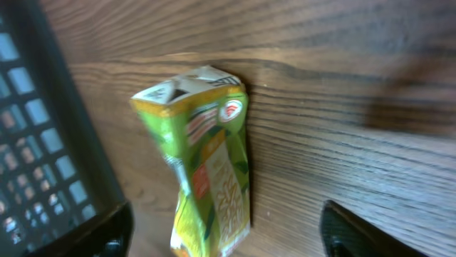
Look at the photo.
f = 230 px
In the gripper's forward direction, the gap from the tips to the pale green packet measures 1.1 inches.
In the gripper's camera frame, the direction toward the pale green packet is up.
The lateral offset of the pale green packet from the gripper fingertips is 0.6 inches left.
